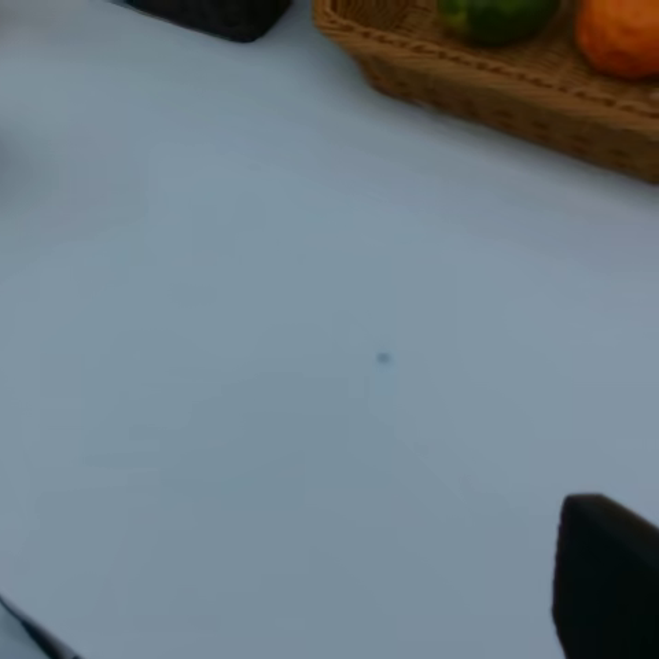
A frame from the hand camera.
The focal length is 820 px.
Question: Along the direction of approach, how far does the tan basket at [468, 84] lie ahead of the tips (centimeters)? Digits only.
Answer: 40.4

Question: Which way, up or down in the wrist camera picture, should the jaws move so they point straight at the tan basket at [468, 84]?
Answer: up

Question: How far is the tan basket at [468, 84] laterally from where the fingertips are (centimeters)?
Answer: 14.1 right

